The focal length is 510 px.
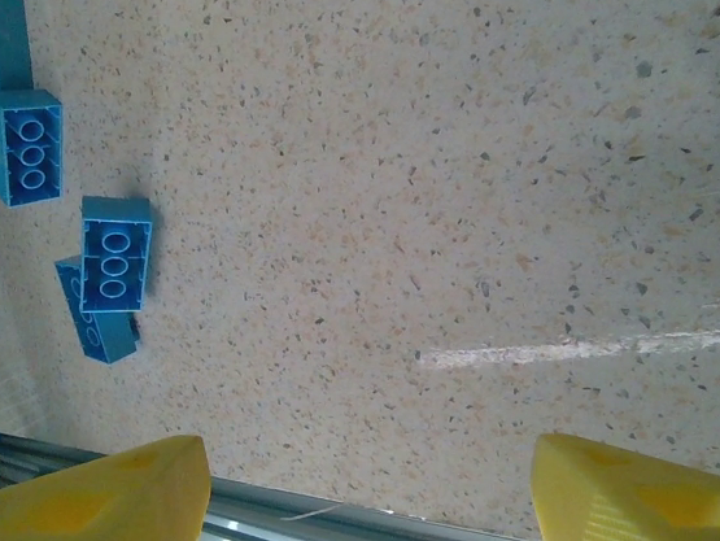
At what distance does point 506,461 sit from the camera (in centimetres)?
18.6

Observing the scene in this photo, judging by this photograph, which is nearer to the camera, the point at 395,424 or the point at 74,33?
the point at 395,424

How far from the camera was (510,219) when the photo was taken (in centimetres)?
15.6

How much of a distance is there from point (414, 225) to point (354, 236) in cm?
2.7

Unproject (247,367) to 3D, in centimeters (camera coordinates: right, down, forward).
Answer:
(-5.8, 5.0, 26.3)

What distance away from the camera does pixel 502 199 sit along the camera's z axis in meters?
0.155

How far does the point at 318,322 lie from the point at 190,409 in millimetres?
143

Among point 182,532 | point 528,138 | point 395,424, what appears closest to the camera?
point 182,532

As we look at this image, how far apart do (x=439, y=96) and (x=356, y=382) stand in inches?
4.82

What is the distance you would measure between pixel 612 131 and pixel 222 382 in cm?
22.9

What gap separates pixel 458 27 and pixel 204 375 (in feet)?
0.747

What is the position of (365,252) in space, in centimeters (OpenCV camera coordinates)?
(0.2, -0.7, 19.4)

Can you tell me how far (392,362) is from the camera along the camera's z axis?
0.204 metres

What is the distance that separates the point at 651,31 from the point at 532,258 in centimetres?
6.7

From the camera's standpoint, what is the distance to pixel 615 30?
0.125 m

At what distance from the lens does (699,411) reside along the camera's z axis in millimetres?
142

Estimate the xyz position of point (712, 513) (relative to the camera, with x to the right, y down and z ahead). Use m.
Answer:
(0.047, 0.032, 0.067)

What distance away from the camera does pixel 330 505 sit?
26.4 centimetres

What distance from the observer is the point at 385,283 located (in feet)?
0.632

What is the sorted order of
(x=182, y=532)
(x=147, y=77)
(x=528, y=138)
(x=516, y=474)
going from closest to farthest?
(x=182, y=532)
(x=528, y=138)
(x=516, y=474)
(x=147, y=77)

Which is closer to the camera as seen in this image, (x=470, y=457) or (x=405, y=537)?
(x=470, y=457)

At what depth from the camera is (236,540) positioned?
34.0 cm

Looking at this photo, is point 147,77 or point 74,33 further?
point 74,33
